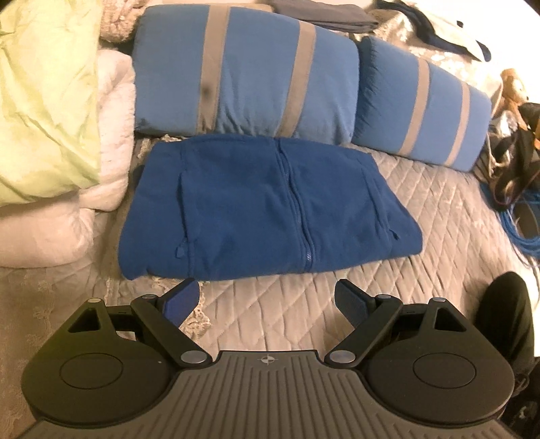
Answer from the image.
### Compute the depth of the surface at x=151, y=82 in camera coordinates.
43.4 centimeters

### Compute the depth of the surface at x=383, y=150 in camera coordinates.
70.3 centimeters

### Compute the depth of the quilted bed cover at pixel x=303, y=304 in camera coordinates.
37.1 centimeters

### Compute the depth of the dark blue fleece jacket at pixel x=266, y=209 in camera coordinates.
40.6 centimeters

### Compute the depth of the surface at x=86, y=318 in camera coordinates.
7.5 centimeters

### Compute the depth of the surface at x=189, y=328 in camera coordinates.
31.7 centimeters

